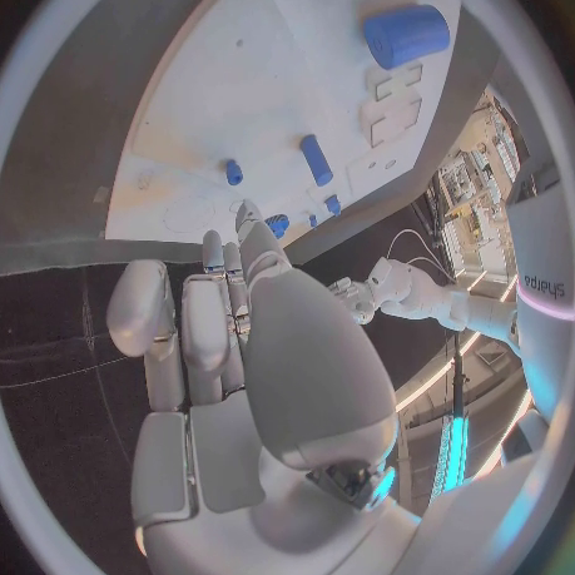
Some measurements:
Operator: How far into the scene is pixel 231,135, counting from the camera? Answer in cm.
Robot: 11.5 cm.
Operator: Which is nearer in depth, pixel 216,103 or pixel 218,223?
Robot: Pixel 216,103.
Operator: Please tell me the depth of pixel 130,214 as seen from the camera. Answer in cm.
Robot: 12.7 cm.
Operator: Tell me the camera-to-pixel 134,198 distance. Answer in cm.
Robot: 11.6 cm.
